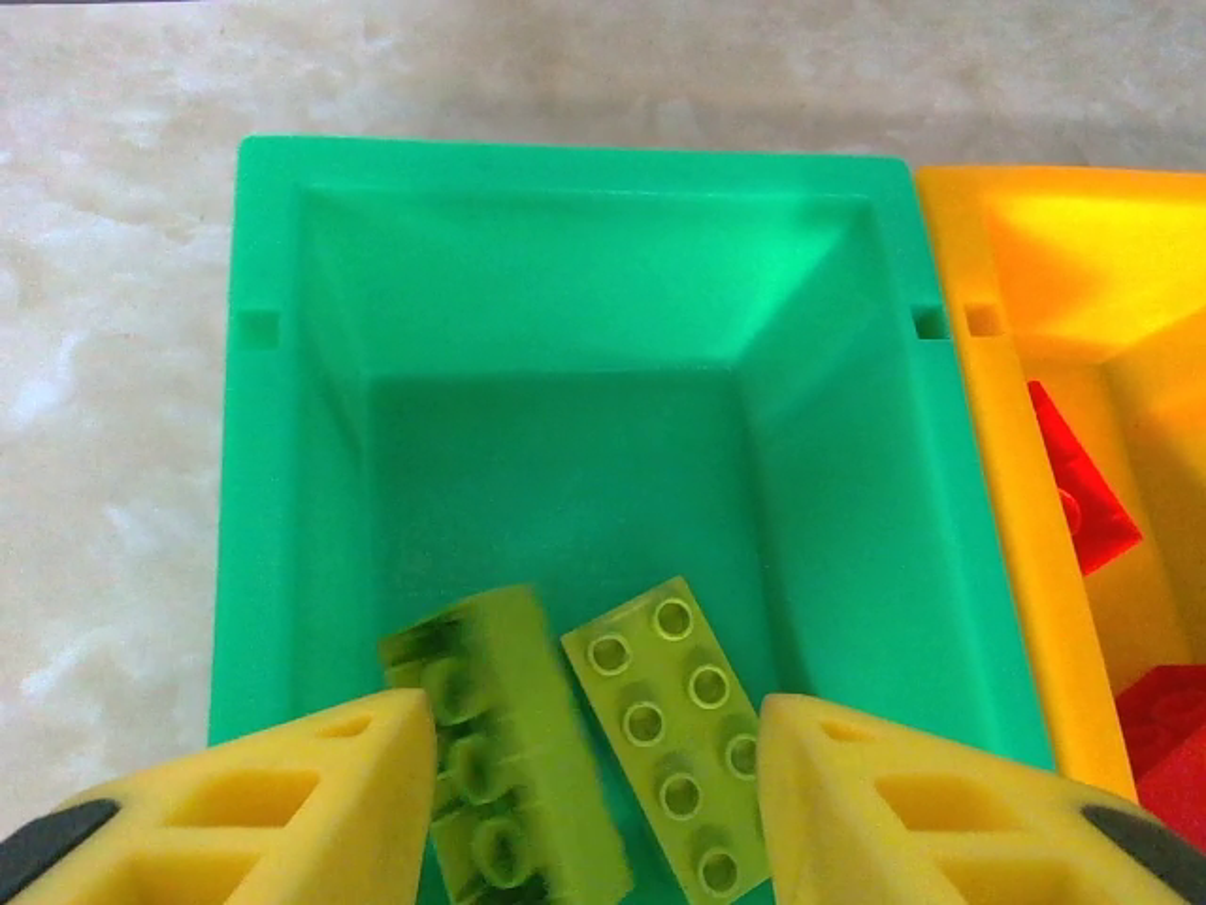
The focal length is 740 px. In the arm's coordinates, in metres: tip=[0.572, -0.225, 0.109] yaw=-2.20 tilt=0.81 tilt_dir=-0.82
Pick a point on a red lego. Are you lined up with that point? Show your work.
Red lego: at (1103, 532)
Going straight down, the gripper lands at: (537, 726)
Gap right in the image: about 0.143 m
Gap up in the image: about 0.046 m
Image right, in the arm's axes = (cos(yaw), sin(yaw)) = (cos(-2.20), sin(-2.20)) = (-0.589, -0.808)
Image up, in the arm's axes = (-sin(yaw), cos(yaw)) = (0.808, -0.589)
Move = gap right * image right + gap up * image up = 0.143 * (-0.589, -0.808) + 0.046 * (0.808, -0.589) = (-0.047, -0.143) m
Goal = tip + move = (0.572, -0.225) + (-0.047, -0.143) = (0.525, -0.368) m
Length of the move = sqrt((-0.047)^2 + (-0.143)^2) = 0.151 m
Lined up (within 0.02 m)? 0.151 >= 0.02, so no
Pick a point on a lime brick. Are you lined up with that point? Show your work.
Lime brick: at (668, 698)
Going straight down, the gripper lands at: (537, 726)
Gap right in the image: about 0.028 m
Gap up in the image: about 0.006 m
Image right, in the arm's axes = (cos(yaw), sin(yaw)) = (cos(-2.20), sin(-2.20)) = (-0.589, -0.808)
Image up, in the arm's axes = (-sin(yaw), cos(yaw)) = (0.808, -0.589)
Move = gap right * image right + gap up * image up = 0.028 * (-0.589, -0.808) + 0.006 * (0.808, -0.589) = (-0.012, -0.026) m
Goal = tip + move = (0.572, -0.225) + (-0.012, -0.026) = (0.560, -0.251) m
Length of the move = sqrt((-0.012)^2 + (-0.026)^2) = 0.029 m
Lined up (within 0.02 m)? 0.029 >= 0.02, so no
